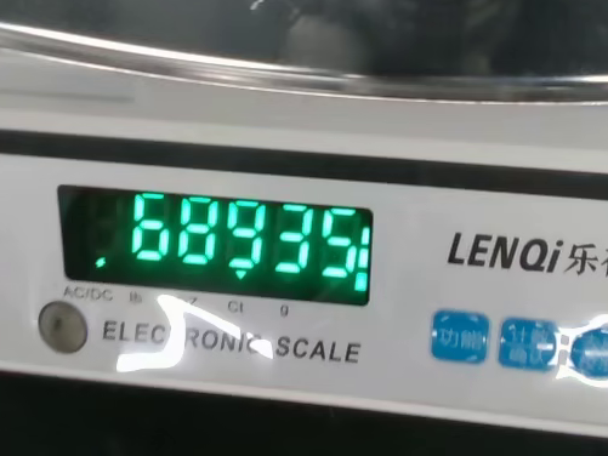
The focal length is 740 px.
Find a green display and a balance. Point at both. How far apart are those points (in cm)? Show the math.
Green display: pixel (142, 238), depth ~ 18.1 cm
Balance: pixel (403, 164), depth ~ 16.8 cm
Offset in the image plane ~ 6.5 cm
Depth offset = 18.1 - 16.8 = 1.3 cm
Total distance = sqrt(offset in the image plane**2 + depth offset**2) = sqrt(6.5**2 + 1.3**2) = 6.6 cm
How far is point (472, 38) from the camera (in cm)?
15.9
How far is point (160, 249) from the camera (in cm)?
18.2
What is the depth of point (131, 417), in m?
0.204
